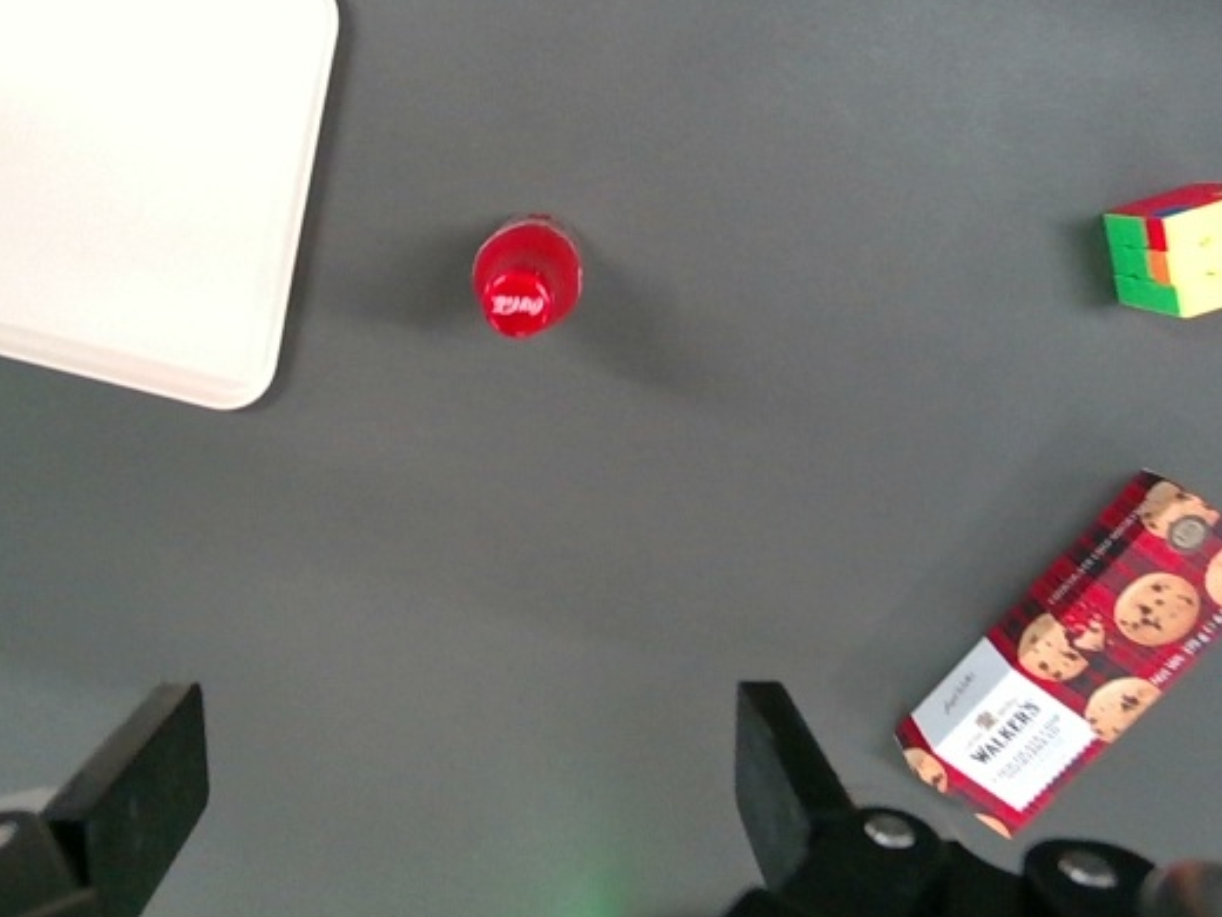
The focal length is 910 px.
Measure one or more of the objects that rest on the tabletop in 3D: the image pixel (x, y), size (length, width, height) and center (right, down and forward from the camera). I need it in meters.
red bottle: [527, 276], [0.044, 0.041, 0.187], [-0.039, -0.098, 0.440] m

